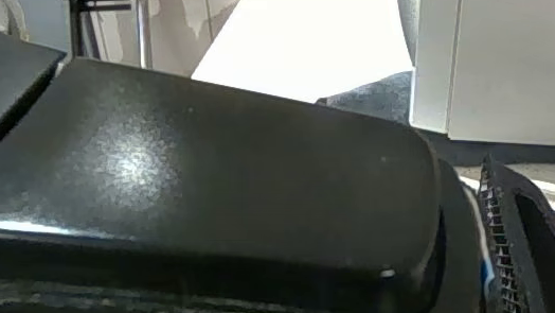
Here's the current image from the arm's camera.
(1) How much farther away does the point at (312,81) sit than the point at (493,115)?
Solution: 20.2 centimeters
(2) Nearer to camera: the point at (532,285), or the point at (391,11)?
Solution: the point at (532,285)
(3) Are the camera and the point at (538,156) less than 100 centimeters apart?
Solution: yes
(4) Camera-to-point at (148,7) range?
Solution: 151.9 centimeters
